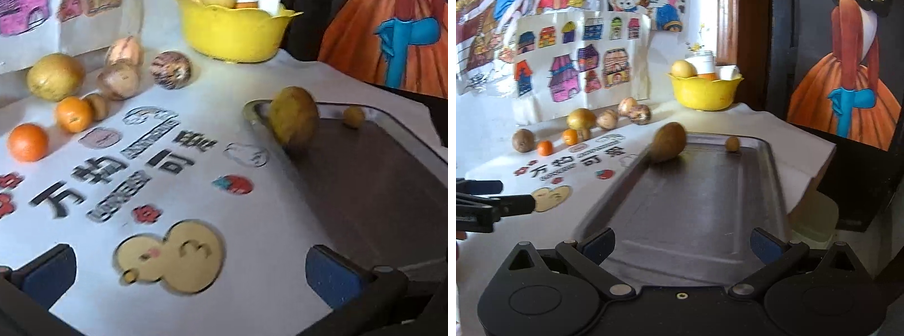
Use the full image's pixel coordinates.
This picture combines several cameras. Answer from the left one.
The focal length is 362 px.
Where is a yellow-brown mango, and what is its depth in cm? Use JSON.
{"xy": [294, 118], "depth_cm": 31.8}
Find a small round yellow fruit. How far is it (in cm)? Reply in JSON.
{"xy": [354, 116], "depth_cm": 38.9}
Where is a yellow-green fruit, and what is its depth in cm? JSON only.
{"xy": [55, 76], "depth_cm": 34.2}
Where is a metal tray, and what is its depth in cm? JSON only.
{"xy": [396, 193], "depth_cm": 28.7}
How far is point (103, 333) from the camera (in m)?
0.154
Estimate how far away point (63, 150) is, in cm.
29.1
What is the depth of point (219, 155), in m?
0.315
